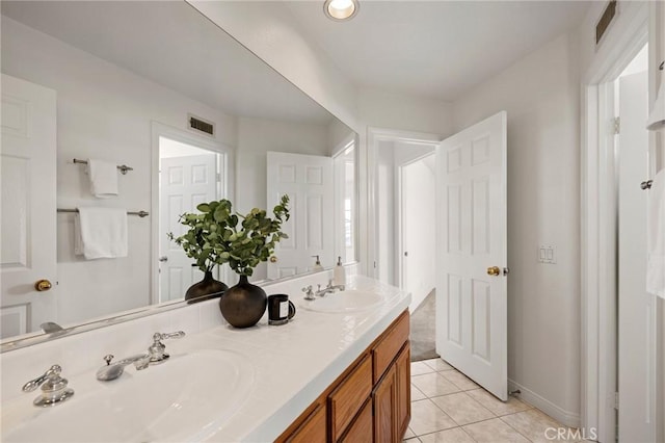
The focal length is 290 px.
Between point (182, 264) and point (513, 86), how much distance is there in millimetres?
2500

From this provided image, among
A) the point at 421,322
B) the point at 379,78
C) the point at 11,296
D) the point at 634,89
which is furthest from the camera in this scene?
the point at 421,322

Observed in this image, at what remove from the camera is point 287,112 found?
1615 millimetres

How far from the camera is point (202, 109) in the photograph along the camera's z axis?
112 centimetres

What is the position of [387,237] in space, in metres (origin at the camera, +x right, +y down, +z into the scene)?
(0.73, 0.22, 3.93)

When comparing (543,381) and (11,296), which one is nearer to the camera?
(11,296)

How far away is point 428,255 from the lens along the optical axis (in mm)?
4887

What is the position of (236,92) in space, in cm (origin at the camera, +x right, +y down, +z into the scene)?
(-42, -57, 129)

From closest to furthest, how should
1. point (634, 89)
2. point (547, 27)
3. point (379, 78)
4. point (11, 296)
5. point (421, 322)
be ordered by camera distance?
1. point (11, 296)
2. point (634, 89)
3. point (547, 27)
4. point (379, 78)
5. point (421, 322)

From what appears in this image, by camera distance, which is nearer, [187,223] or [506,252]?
[187,223]

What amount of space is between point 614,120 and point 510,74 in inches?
32.6

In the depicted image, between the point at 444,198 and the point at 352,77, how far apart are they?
4.32ft

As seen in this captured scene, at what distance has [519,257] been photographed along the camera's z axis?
7.06ft

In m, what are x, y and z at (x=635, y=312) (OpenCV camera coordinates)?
(1.52, 0.46, 1.47)

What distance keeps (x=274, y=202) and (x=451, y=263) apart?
177 centimetres

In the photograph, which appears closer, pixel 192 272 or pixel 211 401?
pixel 211 401

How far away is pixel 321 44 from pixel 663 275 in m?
2.00

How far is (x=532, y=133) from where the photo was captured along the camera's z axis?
2.04 meters

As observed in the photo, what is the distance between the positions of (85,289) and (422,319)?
3752 mm

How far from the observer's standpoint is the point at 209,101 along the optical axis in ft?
3.78

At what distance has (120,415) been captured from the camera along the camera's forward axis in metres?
0.62

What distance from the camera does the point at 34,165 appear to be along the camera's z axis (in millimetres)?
644

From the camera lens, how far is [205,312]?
1049mm
